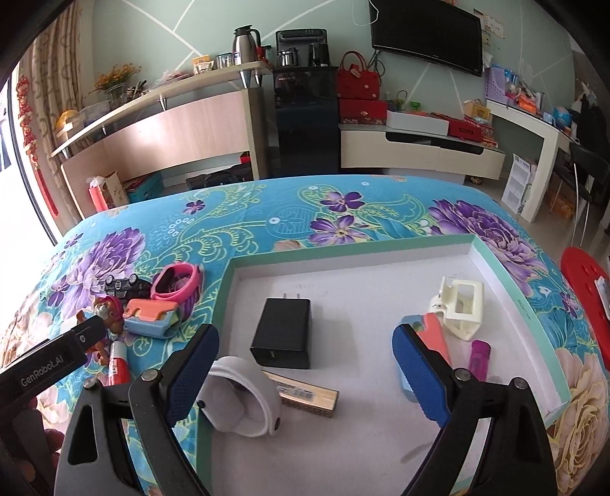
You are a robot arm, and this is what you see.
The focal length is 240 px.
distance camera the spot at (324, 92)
930 millimetres
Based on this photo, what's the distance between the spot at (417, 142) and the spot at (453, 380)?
1470 millimetres
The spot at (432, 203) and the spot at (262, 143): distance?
1028 millimetres
